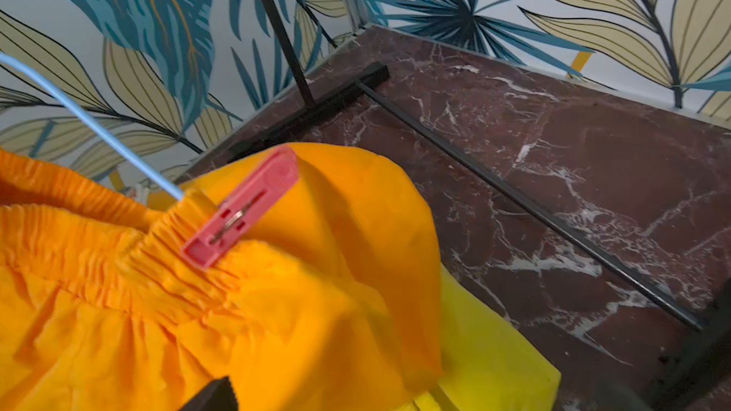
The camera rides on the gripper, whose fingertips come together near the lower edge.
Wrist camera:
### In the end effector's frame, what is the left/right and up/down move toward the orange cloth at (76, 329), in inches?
6.9 in left / 2.4 in down.

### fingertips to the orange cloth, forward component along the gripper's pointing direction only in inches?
3.0 in.

